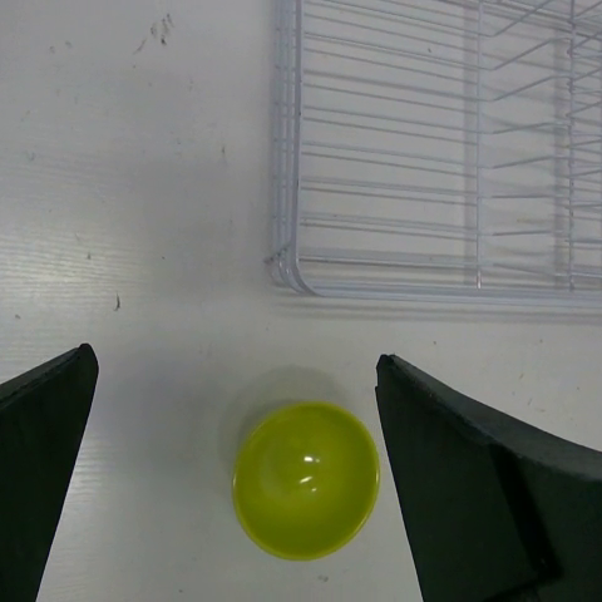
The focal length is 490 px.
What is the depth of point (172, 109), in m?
0.380
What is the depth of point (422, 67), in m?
0.447
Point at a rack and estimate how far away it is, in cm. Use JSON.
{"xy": [463, 144], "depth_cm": 45.7}
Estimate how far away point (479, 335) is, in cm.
45.8
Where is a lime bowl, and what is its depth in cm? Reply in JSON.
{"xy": [307, 464], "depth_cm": 38.7}
